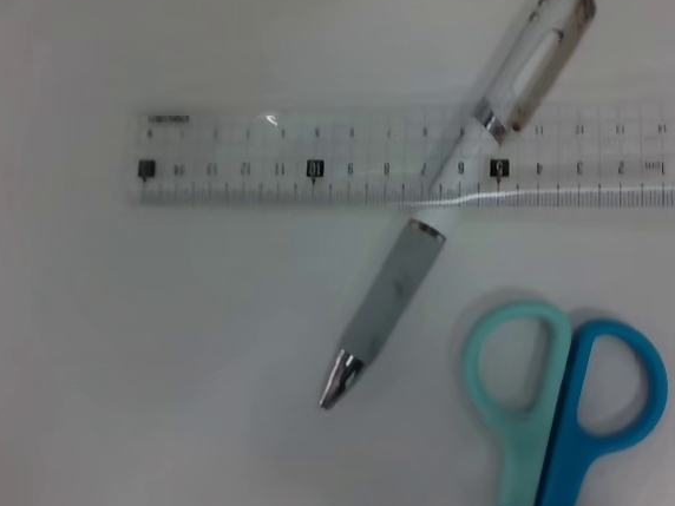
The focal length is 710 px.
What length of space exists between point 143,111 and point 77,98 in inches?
0.80

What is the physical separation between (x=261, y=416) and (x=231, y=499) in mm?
23

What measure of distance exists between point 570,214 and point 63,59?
0.154m

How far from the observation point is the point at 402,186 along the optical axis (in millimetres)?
194

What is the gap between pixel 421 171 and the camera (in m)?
0.194

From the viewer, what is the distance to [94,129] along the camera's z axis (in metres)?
0.211

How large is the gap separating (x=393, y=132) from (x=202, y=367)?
8.4cm

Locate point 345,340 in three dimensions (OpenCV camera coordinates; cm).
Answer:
(0.2, 2.3, 19.2)

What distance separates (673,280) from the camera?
7.57 inches

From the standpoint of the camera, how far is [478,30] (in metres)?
0.205

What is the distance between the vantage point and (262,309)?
200mm

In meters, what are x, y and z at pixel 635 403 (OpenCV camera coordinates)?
(0.078, 0.040, 0.189)

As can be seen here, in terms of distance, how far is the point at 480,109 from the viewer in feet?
0.640

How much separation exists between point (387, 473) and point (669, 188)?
0.338 ft

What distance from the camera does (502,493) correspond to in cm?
18.5

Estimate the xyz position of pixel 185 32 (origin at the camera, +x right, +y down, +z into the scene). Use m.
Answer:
(-0.045, -0.065, 0.213)

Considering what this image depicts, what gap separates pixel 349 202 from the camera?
197mm

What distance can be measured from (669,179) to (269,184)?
0.343ft
